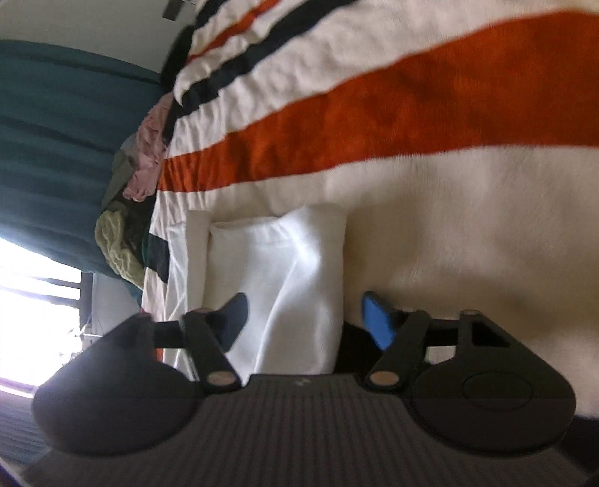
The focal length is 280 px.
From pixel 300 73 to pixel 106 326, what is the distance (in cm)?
194.5

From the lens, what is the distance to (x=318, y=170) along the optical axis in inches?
8.72

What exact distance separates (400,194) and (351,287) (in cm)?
6.3

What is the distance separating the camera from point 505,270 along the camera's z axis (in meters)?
0.10

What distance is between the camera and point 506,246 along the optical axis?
0.10 m

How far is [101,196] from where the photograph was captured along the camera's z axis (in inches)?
54.64

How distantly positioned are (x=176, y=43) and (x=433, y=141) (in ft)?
5.65

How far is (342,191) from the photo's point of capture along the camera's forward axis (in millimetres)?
197

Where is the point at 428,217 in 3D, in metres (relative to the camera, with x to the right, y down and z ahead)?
(0.066, -0.010, 0.142)

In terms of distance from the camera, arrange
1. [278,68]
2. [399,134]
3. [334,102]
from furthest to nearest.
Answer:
1. [278,68]
2. [334,102]
3. [399,134]

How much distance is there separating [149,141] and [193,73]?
31.10 inches

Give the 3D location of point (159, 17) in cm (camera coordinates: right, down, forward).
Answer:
(-79.9, -118.0, 101.7)

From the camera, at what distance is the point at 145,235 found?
1199 mm

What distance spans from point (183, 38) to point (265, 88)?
1406mm

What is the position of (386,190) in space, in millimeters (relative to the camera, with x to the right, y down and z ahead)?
(49, -27, 167)

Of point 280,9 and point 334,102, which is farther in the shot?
point 280,9

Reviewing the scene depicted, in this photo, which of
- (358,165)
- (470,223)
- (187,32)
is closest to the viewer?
(470,223)

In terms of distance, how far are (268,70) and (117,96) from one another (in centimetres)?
176.9

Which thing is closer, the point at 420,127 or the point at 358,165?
the point at 420,127

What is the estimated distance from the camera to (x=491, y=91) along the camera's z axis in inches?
4.34

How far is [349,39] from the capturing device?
209 millimetres

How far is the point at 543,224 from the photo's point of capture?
0.290 ft

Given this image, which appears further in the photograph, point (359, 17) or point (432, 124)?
point (359, 17)
